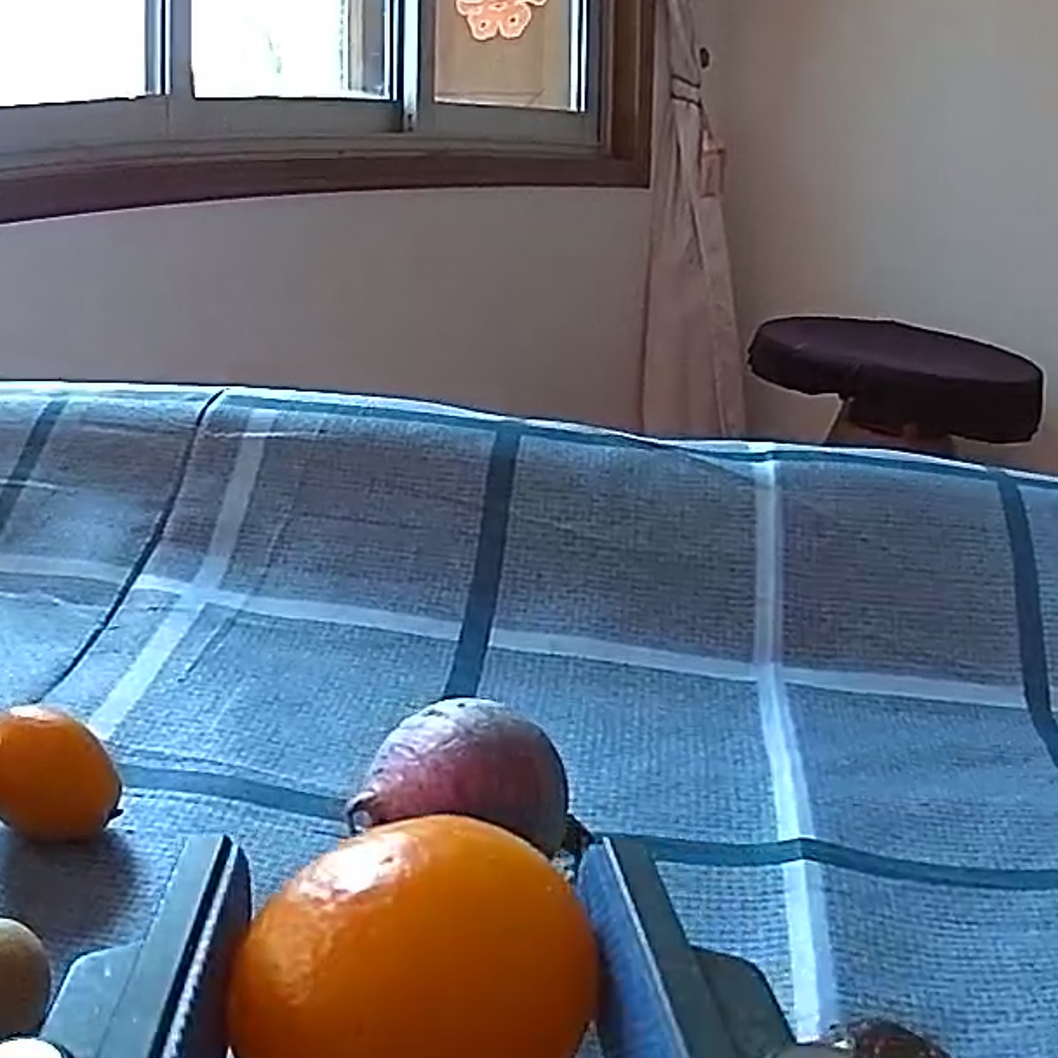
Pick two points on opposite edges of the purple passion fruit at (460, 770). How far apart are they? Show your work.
True size ~ 4.6 cm
Opposite edges: (373, 757), (568, 786)
Apparent size = sqrt((568 - 373)**2 + (786 - 757)**2) = 197 px
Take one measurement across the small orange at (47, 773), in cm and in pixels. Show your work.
True size ~ 3.7 cm
Opposite edges: (47, 707), (47, 843)
Apparent size = 843 - 707 = 136 px
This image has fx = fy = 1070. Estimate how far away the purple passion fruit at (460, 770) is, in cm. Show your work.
Distance = focal length * true size / apparent size = 1070 * 4.6 / 197 = 25.0 cm
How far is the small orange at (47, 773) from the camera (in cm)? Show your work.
Distance = focal length * true size / apparent size = 1070 * 3.7 / 136 = 29.1 cm
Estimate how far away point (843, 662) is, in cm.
36.3
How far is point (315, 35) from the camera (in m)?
1.681
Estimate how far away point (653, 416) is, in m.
2.466
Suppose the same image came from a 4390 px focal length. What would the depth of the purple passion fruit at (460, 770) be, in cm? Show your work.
Distance = focal length * true size / apparent size = 4390 * 4.6 / 197 = 102.5 cm
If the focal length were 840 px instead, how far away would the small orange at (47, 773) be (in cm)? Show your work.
Distance = focal length * true size / apparent size = 840 * 3.7 / 136 = 22.9 cm
